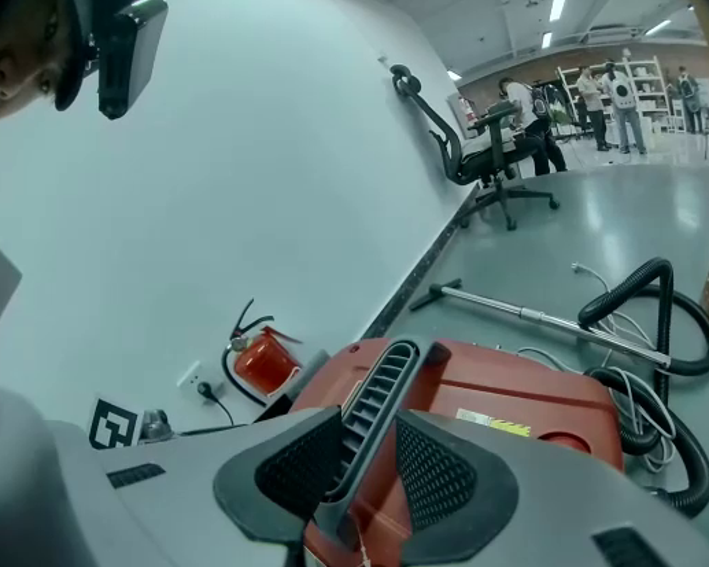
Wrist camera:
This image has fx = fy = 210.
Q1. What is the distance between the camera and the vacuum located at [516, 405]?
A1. ~9.0 cm

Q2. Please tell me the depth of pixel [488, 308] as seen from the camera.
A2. ~66.4 cm

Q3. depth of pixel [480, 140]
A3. ~93.6 cm

